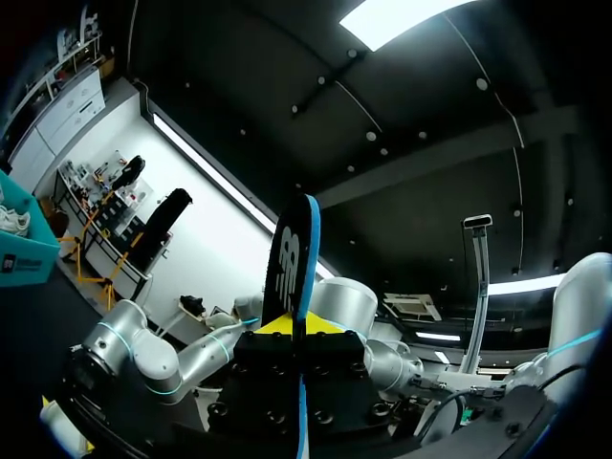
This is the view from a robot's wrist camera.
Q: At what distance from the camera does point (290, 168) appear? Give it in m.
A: Roughly 3.251 m
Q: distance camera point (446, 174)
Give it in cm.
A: Roughly 180.2 cm
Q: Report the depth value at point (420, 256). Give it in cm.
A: Roughly 300.8 cm
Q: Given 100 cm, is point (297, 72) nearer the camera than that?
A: Nope
